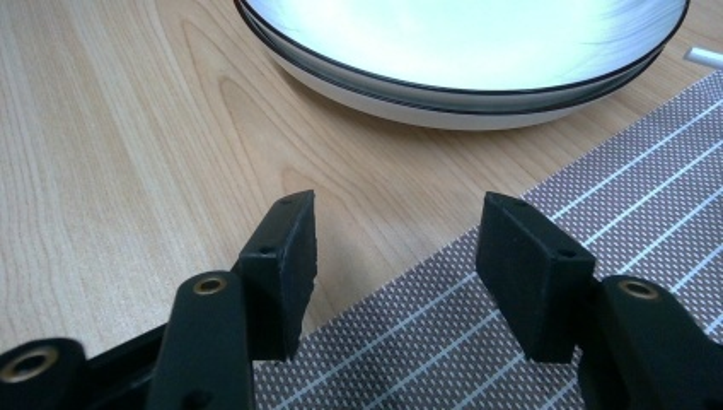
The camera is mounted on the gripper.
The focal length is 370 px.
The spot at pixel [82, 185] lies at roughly 13.3 cm from the camera.
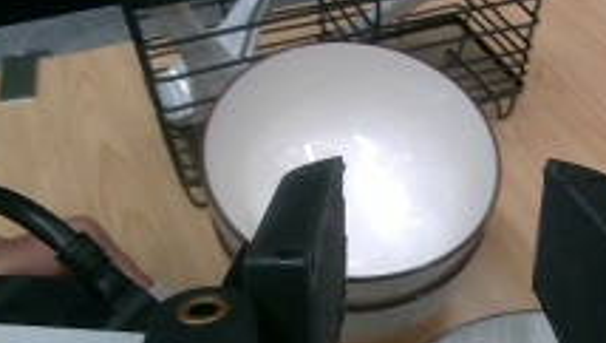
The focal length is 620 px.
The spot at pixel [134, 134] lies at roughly 37.8 cm from the camera.
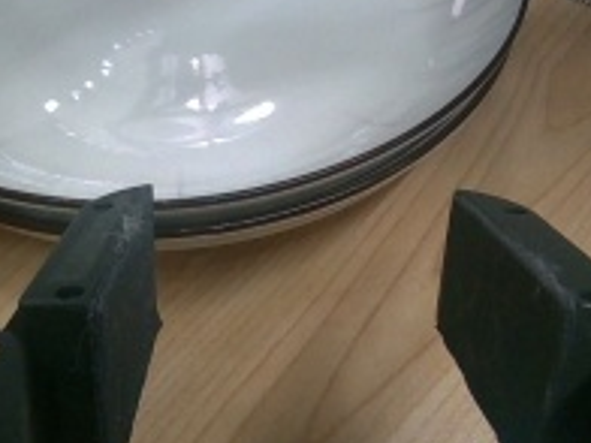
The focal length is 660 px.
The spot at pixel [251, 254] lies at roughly 15.7 cm from the camera.
